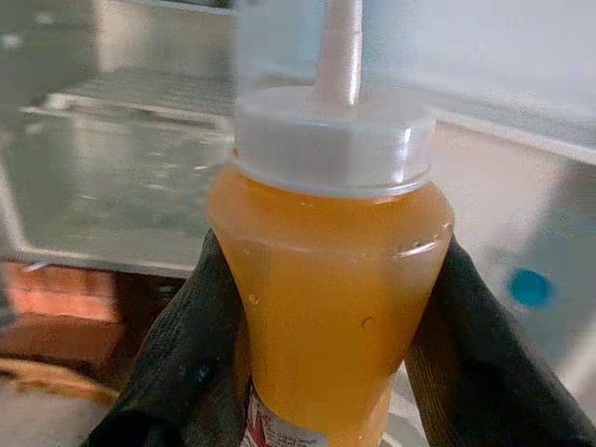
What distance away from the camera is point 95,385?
2.165ft

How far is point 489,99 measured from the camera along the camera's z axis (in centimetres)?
28.2

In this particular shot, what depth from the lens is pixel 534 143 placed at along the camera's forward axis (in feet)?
0.767

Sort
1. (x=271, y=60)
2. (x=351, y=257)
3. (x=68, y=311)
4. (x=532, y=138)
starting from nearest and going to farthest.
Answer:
(x=351, y=257) < (x=532, y=138) < (x=271, y=60) < (x=68, y=311)

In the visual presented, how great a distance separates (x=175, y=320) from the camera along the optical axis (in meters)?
0.060

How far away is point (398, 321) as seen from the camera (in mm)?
65

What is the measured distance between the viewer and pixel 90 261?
0.658 meters

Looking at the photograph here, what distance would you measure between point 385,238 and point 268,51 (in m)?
0.314

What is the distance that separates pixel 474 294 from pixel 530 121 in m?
0.248

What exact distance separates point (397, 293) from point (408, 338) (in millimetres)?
15

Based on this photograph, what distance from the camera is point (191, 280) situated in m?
0.066

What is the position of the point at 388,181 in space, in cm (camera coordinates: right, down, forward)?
(1.5, -0.6, 6.0)

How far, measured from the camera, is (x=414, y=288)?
2.46 inches

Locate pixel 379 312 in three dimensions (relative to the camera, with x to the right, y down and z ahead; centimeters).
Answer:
(1.4, 1.6, 6.2)

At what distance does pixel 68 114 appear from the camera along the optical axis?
595mm

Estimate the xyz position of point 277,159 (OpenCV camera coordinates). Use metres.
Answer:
(-0.003, -0.009, 0.060)

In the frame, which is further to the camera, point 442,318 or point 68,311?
point 68,311

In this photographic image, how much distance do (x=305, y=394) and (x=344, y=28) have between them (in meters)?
0.066

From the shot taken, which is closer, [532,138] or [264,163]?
[264,163]

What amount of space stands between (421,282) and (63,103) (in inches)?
26.68

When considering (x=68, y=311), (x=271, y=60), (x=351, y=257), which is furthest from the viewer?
(x=68, y=311)
